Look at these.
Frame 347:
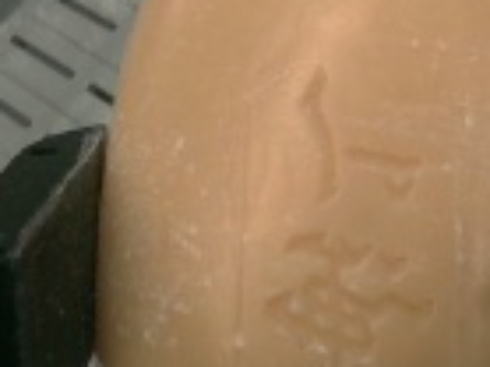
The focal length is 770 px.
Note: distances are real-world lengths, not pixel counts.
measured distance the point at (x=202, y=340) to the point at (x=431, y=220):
1.1 inches
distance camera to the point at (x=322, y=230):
3.2 inches
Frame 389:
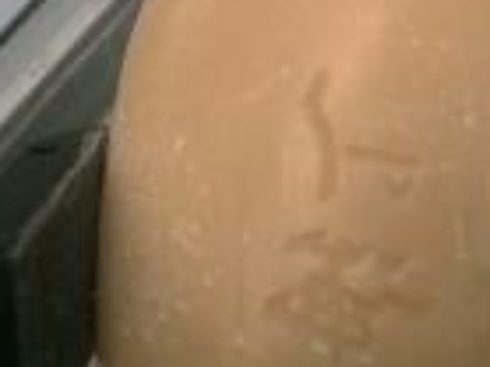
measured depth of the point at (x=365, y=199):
3.2 inches
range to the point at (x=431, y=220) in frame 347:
3.2 inches
